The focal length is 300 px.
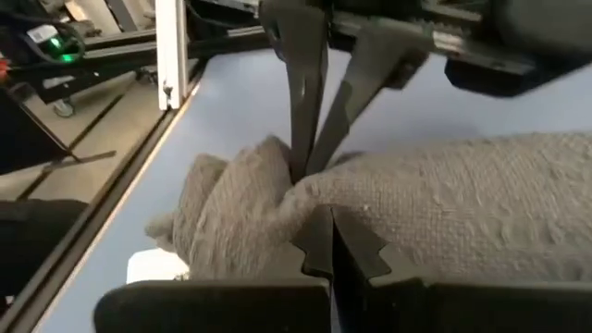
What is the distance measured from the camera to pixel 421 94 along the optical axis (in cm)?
22.9

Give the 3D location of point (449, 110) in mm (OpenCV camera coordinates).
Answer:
(107, -40, 210)

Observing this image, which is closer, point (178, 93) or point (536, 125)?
point (536, 125)

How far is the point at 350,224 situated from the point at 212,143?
15.6 cm

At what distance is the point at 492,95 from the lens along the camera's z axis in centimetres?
14.7

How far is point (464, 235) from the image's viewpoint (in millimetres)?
111

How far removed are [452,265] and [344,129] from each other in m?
0.07

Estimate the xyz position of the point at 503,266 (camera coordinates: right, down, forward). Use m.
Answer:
(0.072, 0.035, 0.104)

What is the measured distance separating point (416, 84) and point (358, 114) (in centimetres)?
12.6

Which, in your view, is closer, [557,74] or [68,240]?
[557,74]

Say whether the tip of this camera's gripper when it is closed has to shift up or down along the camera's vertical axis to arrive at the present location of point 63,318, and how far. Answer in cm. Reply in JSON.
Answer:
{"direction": "down", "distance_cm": 4.9}

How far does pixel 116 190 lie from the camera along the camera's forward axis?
19.6 centimetres

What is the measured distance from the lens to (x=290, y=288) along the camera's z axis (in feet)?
0.11

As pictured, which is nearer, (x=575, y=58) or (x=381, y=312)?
(x=381, y=312)

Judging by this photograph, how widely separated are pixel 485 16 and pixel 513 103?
0.11m

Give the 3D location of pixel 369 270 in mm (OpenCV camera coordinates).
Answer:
(15, 21, 63)

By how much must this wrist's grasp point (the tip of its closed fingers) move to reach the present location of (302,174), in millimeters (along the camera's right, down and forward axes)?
(-8, -15, 46)

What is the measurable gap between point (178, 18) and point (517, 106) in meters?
0.28

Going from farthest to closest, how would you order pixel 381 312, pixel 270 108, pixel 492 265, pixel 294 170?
pixel 270 108, pixel 294 170, pixel 492 265, pixel 381 312

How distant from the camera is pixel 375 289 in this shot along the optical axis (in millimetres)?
58

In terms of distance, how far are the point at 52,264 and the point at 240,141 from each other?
0.13m

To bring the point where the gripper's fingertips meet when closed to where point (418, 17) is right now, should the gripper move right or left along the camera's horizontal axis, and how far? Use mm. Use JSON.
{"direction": "right", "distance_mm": 44}

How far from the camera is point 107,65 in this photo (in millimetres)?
350

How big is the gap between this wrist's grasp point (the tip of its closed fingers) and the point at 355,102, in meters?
0.06

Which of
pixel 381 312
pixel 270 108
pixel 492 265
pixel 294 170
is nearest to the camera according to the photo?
pixel 381 312

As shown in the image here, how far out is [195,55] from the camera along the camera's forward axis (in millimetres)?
324

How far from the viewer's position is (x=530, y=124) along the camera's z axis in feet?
0.61
